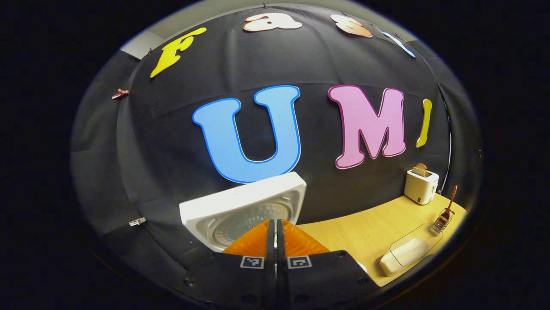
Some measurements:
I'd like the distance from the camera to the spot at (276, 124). ~15.3 in
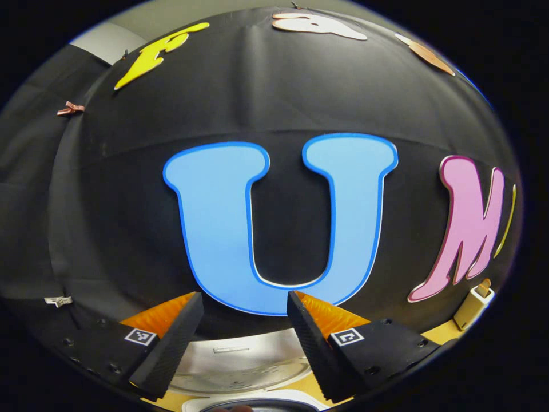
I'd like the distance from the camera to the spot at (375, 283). ~9.8 in
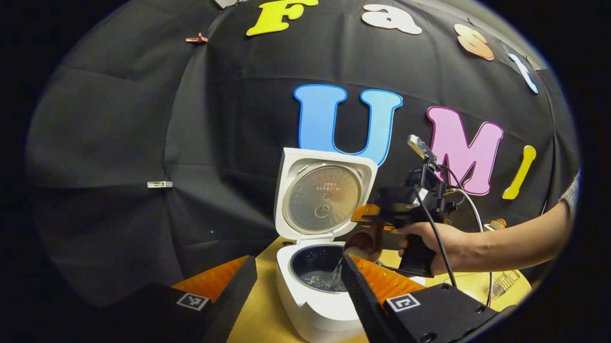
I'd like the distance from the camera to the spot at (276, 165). ~25.2 in
